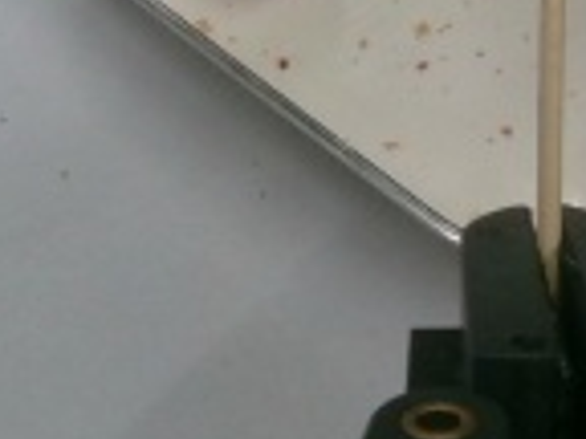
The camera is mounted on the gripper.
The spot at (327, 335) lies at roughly 143 millimeters from the camera.
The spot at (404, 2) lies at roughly 173 millimeters from the camera.
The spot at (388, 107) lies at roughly 161 millimeters from the camera.
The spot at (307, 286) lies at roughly 148 millimeters from the camera.
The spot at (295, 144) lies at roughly 163 millimeters from the camera.
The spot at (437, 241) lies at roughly 149 millimeters from the camera.
